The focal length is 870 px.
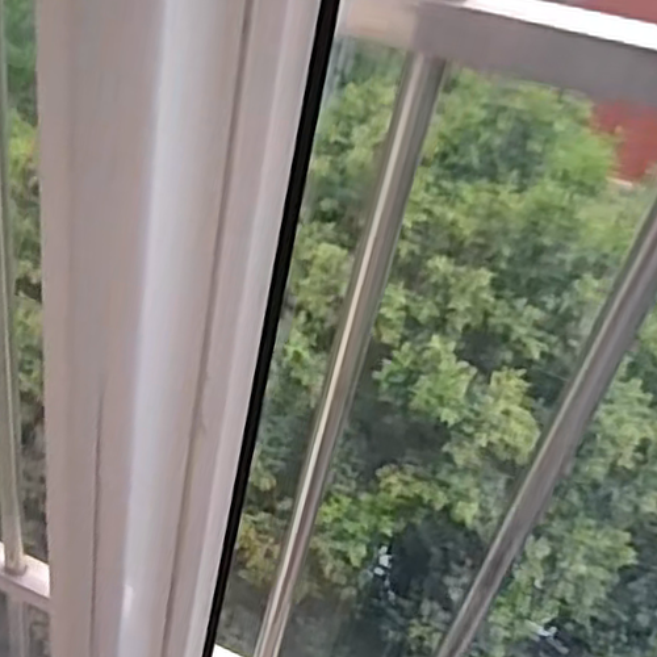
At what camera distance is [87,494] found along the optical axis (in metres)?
0.380

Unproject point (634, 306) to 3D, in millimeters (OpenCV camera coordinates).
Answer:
(134, -6, 438)

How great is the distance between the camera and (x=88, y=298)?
329 millimetres

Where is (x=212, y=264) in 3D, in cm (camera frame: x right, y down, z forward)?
(-4.9, -2.5, 35.9)

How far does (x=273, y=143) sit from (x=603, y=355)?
209mm

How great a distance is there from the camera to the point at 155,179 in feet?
0.993

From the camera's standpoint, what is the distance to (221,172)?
0.338 metres

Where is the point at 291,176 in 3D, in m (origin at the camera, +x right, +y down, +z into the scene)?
(-0.017, -0.056, 0.347)

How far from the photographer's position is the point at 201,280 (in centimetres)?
35.7

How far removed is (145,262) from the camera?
0.315 meters

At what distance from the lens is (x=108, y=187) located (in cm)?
30.6

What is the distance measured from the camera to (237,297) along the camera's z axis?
1.174ft

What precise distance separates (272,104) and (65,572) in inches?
9.70

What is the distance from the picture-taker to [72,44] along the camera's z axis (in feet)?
0.932
